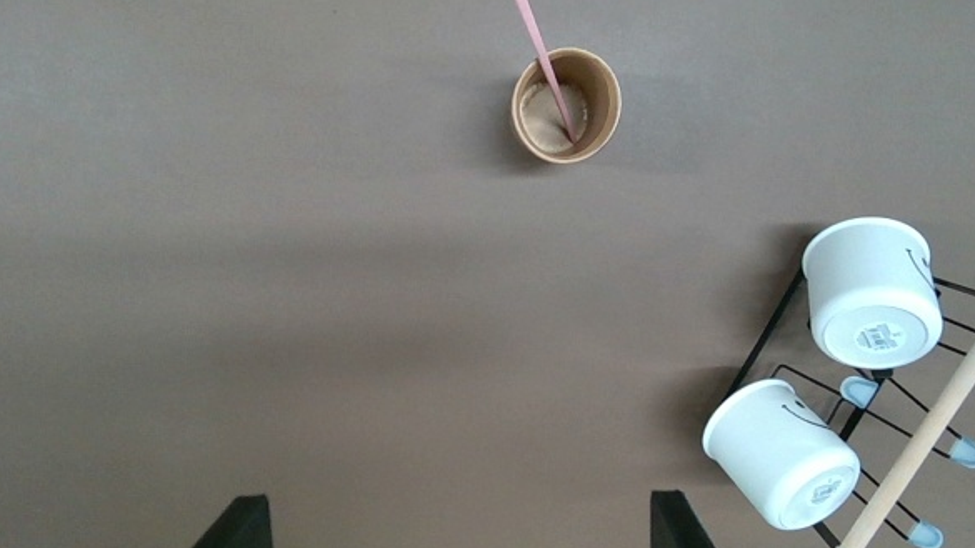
On which side, left or right, of the fingers is the pale pink chopstick seen at [539, 47]?
right
How much distance separates the camera from the pale pink chopstick seen at [539, 47], in centimeters? Number only.
43.9
Operator here: in the gripper camera, should I jog up or down to aim at the pale pink chopstick seen at [539, 47]?
up
